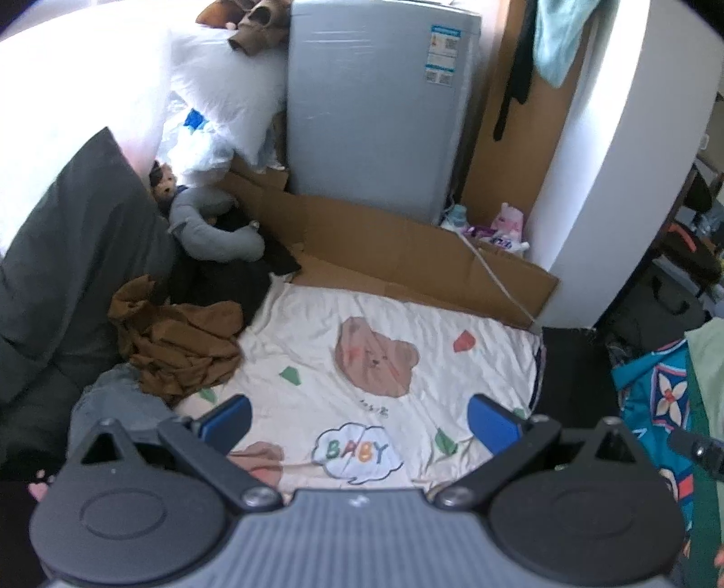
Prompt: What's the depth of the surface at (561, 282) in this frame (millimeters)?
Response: It's 775 millimeters away.

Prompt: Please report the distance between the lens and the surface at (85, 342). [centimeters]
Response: I'd say 53.8 centimeters.

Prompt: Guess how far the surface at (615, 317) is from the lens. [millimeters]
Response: About 929 millimeters from the camera.

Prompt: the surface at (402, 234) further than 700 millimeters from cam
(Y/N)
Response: Y.

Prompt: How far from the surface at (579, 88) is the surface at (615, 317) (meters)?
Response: I'd say 0.750 meters.

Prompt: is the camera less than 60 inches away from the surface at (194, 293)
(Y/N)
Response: Y.

